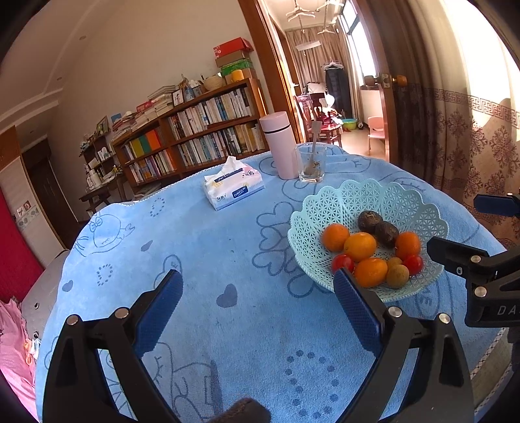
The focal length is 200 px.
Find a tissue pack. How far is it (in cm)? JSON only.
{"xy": [237, 179], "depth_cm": 44.1}
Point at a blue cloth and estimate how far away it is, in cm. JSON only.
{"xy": [252, 328], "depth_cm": 20.4}
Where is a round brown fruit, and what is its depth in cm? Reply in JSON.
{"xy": [387, 232], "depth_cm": 22.3}
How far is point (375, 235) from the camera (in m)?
0.237
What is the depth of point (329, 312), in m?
0.195
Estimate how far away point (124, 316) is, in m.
0.060
